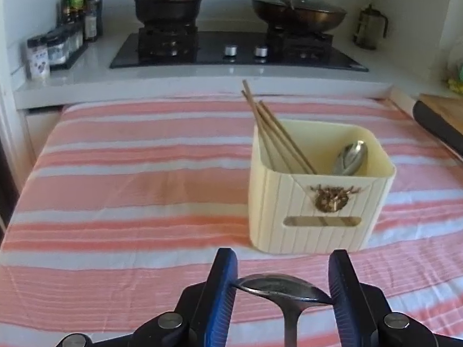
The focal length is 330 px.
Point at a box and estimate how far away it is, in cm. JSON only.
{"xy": [296, 213], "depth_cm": 36.6}
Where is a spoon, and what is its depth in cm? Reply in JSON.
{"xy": [293, 294], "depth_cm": 12.1}
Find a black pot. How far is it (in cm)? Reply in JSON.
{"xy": [151, 7], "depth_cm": 80.3}
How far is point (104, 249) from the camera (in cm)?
35.9
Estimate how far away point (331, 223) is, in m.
0.387
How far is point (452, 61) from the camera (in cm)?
94.0
